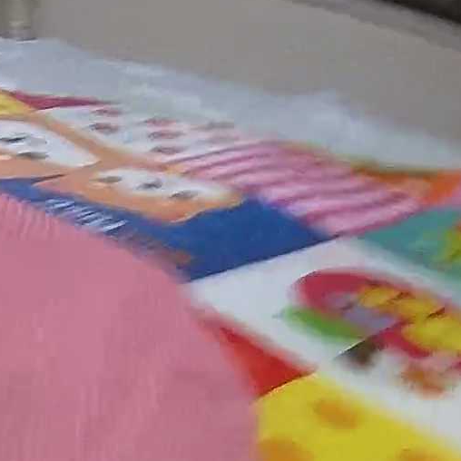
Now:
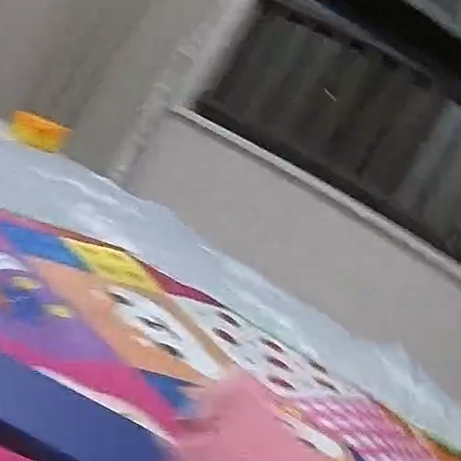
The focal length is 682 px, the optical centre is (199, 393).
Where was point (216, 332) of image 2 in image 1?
[92, 127]
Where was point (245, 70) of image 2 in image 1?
out of view
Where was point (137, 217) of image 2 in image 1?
[19, 57]
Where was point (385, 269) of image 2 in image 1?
[307, 28]
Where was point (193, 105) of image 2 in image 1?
out of view
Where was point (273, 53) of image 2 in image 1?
out of view
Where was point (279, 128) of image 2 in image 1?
out of view
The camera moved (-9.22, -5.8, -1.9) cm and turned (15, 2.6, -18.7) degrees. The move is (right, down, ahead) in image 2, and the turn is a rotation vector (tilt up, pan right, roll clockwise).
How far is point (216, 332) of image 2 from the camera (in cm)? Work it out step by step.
Match in image 1: (92, 127)
Lens distortion: too large to triangulate
Depth: about 72.9 cm
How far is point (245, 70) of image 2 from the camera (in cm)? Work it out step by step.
Match in image 1: out of view, so can't triangulate
Depth: about 226.3 cm
